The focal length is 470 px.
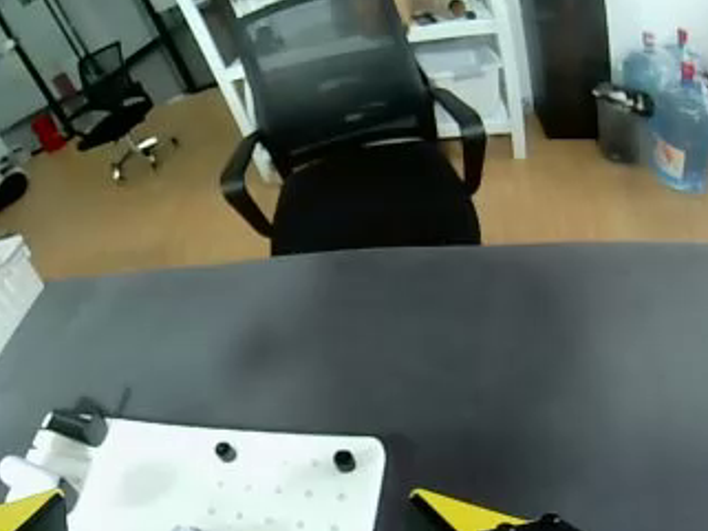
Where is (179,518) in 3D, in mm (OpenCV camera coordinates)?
(-105, 159, 247)

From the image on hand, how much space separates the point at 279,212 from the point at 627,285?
0.931m

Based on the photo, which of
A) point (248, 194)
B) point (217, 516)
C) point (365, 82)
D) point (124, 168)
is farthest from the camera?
point (124, 168)

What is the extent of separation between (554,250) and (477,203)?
135.6 cm

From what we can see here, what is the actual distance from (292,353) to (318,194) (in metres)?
0.865

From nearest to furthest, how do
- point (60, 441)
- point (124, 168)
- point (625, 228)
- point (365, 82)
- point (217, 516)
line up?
point (217, 516)
point (60, 441)
point (365, 82)
point (625, 228)
point (124, 168)

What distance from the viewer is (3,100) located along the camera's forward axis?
3.361 m

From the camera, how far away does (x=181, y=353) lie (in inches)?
14.55

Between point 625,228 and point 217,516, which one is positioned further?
point 625,228

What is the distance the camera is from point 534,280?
0.344 meters

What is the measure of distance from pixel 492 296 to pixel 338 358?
0.125m

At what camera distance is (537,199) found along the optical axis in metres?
1.623

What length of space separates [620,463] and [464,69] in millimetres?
1820

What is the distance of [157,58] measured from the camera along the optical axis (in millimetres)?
3412

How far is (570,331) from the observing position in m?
0.303

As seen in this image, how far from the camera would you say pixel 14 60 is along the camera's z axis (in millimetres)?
3137

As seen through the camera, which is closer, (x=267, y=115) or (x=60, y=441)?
(x=60, y=441)

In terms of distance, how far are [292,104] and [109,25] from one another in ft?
10.247

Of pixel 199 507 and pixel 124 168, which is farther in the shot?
pixel 124 168

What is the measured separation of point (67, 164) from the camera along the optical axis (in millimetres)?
3485

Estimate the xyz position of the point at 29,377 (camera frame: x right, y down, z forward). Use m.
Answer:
(-0.336, 0.111, 0.393)

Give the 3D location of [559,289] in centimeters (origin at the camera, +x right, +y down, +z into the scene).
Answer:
(15.7, 1.3, 33.2)

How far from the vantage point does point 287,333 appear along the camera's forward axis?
36.0 centimetres
